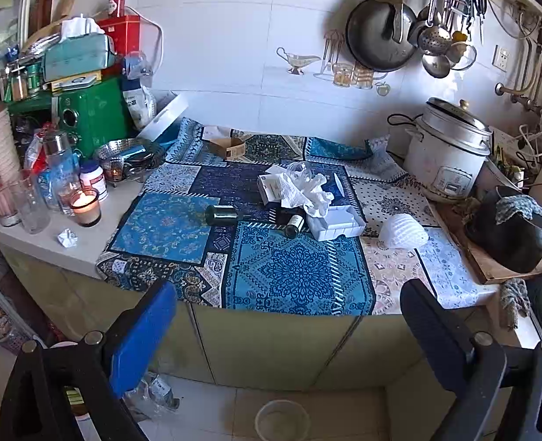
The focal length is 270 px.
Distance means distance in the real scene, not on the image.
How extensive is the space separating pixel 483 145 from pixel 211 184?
2.416ft

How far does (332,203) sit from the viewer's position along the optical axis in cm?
59.9

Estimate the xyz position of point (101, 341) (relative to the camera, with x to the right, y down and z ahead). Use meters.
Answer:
(-0.059, 0.042, 0.073)

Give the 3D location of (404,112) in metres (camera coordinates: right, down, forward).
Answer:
(0.432, -0.347, 0.748)

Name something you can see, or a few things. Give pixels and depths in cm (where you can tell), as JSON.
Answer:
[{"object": "rice cooker", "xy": [447, 158], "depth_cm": 58.7}, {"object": "white plastic tray", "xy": [338, 223], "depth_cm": 52.6}, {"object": "white foam fruit net", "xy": [402, 230]}, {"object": "small paper ball", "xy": [69, 237], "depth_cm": 42.1}, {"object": "lit candle", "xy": [86, 207], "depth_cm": 45.2}, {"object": "small plastic bowl", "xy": [282, 421], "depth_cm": 78.6}]

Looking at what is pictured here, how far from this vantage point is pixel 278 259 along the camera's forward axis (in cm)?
47.7

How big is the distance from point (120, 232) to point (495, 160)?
1.04 meters

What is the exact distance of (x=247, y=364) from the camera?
68.5 cm

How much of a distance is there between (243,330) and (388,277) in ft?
1.03

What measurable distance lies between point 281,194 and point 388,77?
1.713ft

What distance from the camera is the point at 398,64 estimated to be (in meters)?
0.62

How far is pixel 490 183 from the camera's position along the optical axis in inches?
25.00

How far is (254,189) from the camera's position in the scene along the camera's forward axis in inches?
25.27

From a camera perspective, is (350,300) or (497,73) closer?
(350,300)

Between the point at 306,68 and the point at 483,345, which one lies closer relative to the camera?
the point at 483,345

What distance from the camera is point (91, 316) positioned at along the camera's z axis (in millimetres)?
595

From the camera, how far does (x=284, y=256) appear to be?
0.48 meters

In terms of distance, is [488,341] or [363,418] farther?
[363,418]
